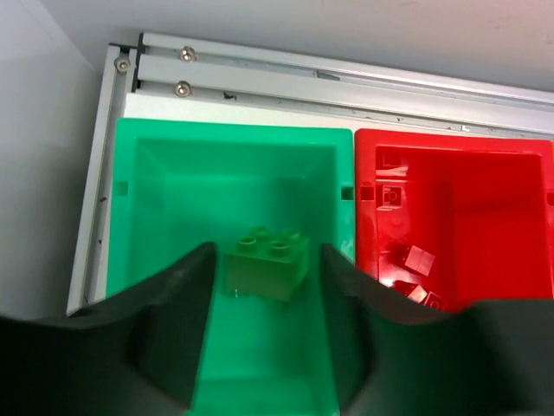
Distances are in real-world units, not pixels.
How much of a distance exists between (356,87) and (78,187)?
0.867ft

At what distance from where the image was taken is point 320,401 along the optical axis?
0.630ft

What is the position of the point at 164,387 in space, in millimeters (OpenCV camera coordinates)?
(-31, 46, 89)

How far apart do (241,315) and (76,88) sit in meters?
0.242

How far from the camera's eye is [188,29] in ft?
0.914

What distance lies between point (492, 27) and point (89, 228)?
35.4 cm

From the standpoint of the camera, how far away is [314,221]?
21.7 centimetres

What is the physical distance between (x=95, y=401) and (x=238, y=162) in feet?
0.528

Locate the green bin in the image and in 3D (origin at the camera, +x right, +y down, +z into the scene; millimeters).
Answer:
(157, 173), at (-75, -24, 206)

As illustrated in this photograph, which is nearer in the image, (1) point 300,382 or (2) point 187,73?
(1) point 300,382

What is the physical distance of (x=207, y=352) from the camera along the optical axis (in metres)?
0.231

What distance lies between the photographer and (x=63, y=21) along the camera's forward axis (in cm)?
27.2

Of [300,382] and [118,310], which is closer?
[118,310]

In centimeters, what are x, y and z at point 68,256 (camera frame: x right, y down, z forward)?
(-18.8, 3.9, 29.8)

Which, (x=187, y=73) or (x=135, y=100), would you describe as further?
(x=187, y=73)

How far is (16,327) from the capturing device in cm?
4.2

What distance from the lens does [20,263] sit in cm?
23.9

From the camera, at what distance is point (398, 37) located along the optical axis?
27.4 cm
